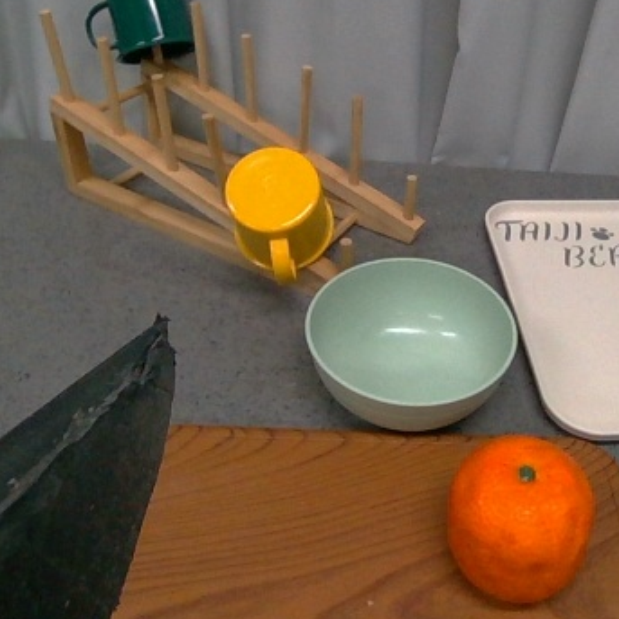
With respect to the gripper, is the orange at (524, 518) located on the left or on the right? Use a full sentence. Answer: The side of the gripper that the orange at (524, 518) is on is the right.
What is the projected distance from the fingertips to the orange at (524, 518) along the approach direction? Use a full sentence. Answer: For the fingertips to be even with the orange at (524, 518), the arm must advance 13.7 cm.
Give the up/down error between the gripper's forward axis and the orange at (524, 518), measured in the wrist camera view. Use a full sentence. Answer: In the eye-in-hand camera, the up/down gap between the gripper's aim and the orange at (524, 518) is 21.5 cm down.
